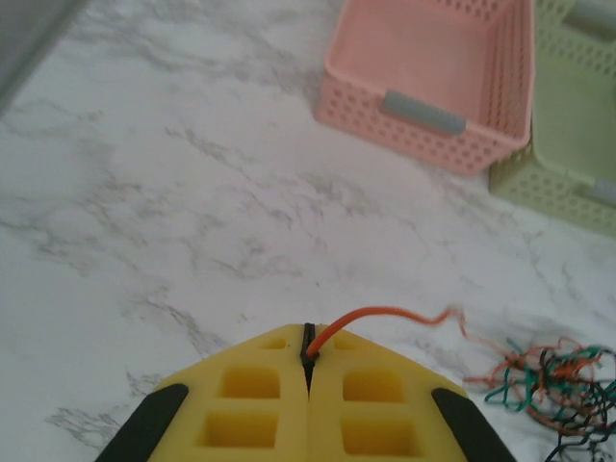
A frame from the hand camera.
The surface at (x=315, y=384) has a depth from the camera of 7 centimetres.
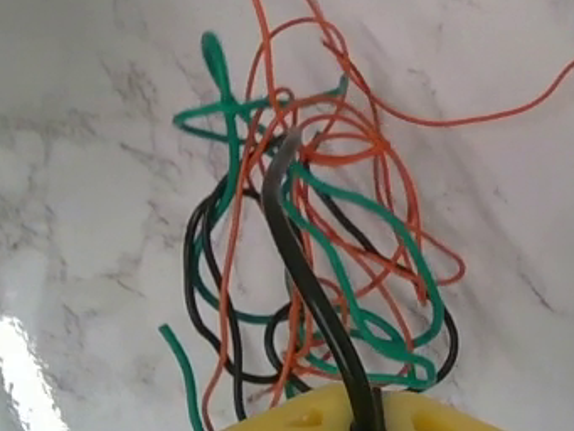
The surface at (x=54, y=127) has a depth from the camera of 28 centimetres.
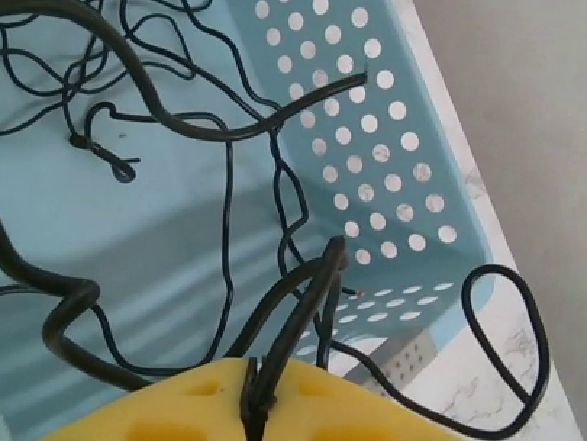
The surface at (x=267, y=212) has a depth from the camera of 28 centimetres.
